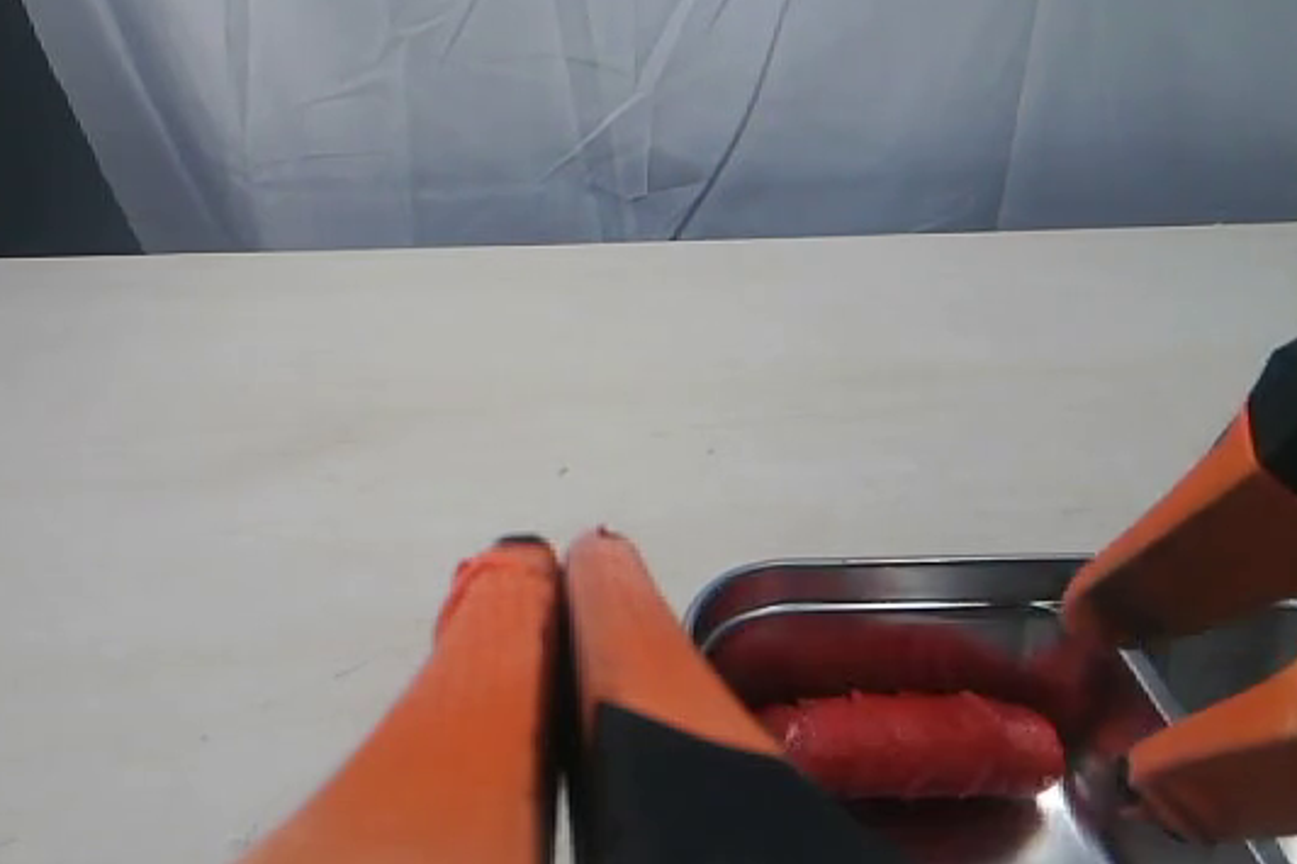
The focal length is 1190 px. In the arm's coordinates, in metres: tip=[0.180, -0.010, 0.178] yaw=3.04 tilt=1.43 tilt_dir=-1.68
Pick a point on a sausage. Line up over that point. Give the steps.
Sausage: at (908, 745)
Going straight down, the gripper lands: below the image
Gap right in the image ≈ 0.106 m
Gap up in the image ≈ 0.141 m
Image right, in the arm's axes = (cos(yaw), sin(yaw)) = (cos(3.04), sin(3.04)) = (-0.995, 0.101)
Image up, in the arm's axes = (-sin(yaw), cos(yaw)) = (-0.101, -0.995)
Move = gap right · image right + gap up · image up = 0.106 · (-0.995, 0.101) + 0.141 · (-0.101, -0.995) = (-0.120, -0.130) m
Target = tip + move = (0.180, -0.010) + (-0.120, -0.130) = (0.060, -0.140) m
Length of the move = √((-0.120)² + (-0.130)²) = 0.177 m
Lined up to begin with (within 0.02 m)? 0.177 ≥ 0.02, so no
